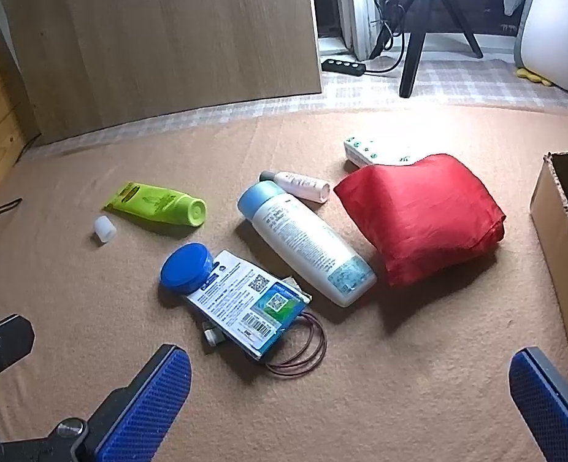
**How far back from the lens is the surface at (559,57) in m? Reply in plain English.**
In camera coordinates, the surface at (559,57) has a depth of 0.369 metres.

**What's the distance from my viewpoint to the surface at (299,54) in m? Reply in plain English.**
The surface at (299,54) is at a depth of 0.464 metres.

**Pick the farther one: the surface at (222,230) or the surface at (200,180). Reply in plain English.**
Of the surface at (222,230) and the surface at (200,180), the one sitting further away is the surface at (200,180).

**I need to know: is the surface at (540,75) nearer the camera than the surface at (181,294) is?**
No.

**For this image, is the surface at (111,26) less than 1 metre away from the camera?**
Yes.

